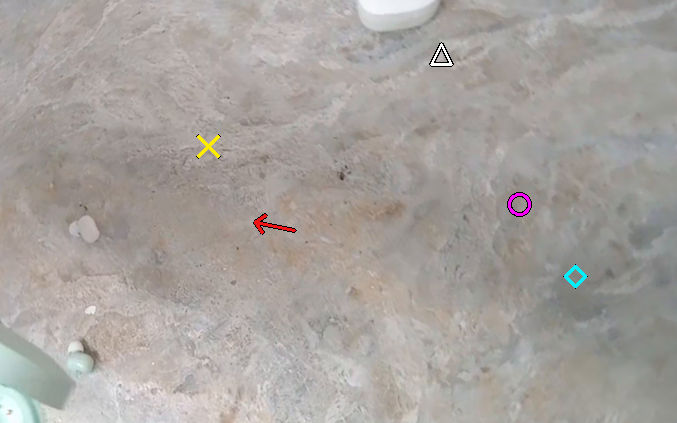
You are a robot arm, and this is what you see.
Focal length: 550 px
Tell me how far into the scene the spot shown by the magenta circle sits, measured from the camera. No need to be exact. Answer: 0.42 metres
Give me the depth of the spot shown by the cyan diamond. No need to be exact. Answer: 0.40 metres
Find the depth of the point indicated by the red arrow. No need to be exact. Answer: 0.42 metres
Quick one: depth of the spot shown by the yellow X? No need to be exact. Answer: 0.45 metres
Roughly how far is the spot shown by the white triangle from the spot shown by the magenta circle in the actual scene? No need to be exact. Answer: 0.12 metres
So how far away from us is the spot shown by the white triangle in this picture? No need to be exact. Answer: 0.46 metres
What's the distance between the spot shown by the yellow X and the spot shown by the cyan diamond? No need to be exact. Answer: 0.27 metres
